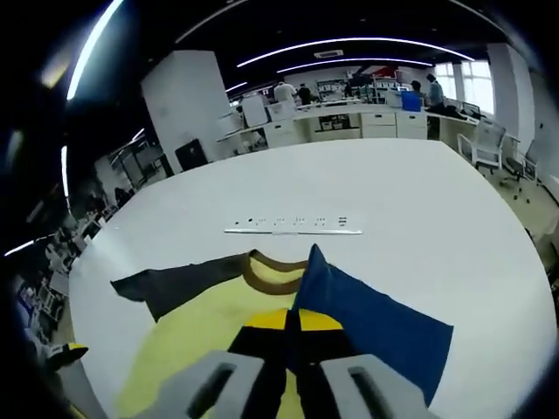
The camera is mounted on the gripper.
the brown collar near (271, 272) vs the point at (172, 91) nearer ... brown collar near (271, 272)
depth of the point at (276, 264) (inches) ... 11
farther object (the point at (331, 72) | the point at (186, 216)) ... point at (331, 72)
